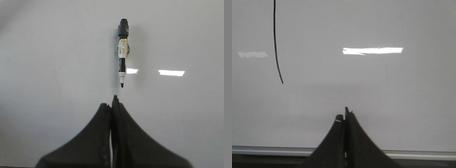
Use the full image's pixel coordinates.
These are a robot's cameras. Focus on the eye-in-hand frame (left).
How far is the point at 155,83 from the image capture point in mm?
361

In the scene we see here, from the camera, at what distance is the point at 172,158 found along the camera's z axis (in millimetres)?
61

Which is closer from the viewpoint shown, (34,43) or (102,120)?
(102,120)

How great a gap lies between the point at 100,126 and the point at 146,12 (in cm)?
33.8

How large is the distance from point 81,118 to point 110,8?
0.242 meters

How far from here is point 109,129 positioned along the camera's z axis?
9.4 cm

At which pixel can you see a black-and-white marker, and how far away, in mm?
(123, 53), 342 mm

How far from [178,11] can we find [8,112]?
0.416 meters

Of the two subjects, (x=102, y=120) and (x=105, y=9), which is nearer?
(x=102, y=120)

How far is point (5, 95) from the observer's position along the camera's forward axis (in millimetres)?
362

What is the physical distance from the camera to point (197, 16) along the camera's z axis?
1.214ft

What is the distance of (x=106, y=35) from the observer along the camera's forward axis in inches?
14.59

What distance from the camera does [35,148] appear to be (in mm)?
355

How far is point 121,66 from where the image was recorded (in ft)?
1.113

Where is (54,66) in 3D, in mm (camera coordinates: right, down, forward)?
(-123, -21, 366)

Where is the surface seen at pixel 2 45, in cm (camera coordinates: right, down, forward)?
(-23.3, -6.5, 36.8)

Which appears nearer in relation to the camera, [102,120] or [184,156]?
[102,120]

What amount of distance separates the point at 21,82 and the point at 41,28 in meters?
0.121
